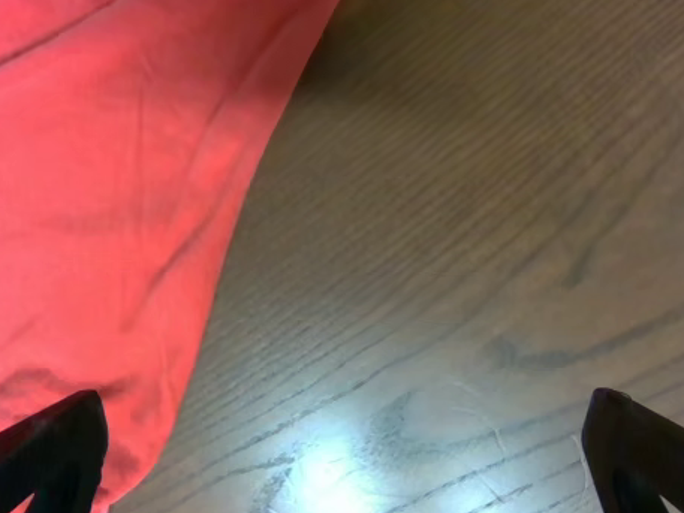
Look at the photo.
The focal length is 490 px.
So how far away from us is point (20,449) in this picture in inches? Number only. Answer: 2.9
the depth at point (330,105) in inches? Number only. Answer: 9.7
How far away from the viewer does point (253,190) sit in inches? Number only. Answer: 9.8
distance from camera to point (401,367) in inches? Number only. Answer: 10.0
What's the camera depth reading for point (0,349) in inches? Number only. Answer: 10.1
